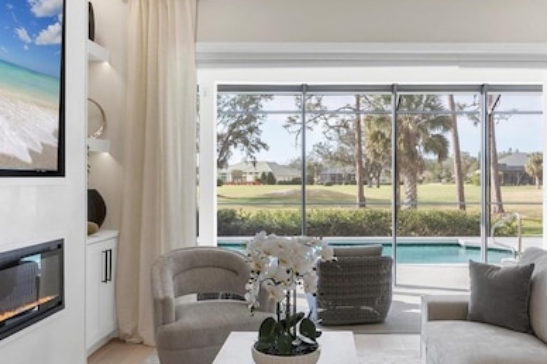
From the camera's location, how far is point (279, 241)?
2436 mm

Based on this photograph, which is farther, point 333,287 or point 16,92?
point 333,287

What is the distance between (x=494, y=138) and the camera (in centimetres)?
926

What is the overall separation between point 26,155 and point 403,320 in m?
3.55

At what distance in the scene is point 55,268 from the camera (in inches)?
143

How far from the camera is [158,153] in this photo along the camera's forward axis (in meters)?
4.64

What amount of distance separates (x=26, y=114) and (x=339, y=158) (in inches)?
311

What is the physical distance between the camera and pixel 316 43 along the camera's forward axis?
4656mm

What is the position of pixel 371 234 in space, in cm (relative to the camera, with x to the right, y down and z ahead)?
(199, 106, 1098)

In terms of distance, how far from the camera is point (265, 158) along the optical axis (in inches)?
402

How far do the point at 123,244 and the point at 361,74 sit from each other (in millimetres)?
4154

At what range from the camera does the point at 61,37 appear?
368 cm

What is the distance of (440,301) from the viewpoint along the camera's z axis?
3388 millimetres

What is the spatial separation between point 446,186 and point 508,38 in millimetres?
6259

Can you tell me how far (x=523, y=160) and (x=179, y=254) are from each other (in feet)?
24.9

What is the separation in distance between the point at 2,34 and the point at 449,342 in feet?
9.25

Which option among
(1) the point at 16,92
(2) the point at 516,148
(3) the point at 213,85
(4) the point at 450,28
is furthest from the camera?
(2) the point at 516,148

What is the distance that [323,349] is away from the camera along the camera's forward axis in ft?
9.24

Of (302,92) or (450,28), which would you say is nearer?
(450,28)

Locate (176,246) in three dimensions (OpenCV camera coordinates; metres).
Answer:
(-0.78, 0.52, 4.63)

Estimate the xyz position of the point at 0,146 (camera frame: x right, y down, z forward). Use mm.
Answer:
(-1391, -188, 2974)

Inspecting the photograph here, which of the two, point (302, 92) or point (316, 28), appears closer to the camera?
point (316, 28)

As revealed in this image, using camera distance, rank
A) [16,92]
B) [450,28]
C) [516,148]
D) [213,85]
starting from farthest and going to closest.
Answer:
[516,148] → [213,85] → [450,28] → [16,92]
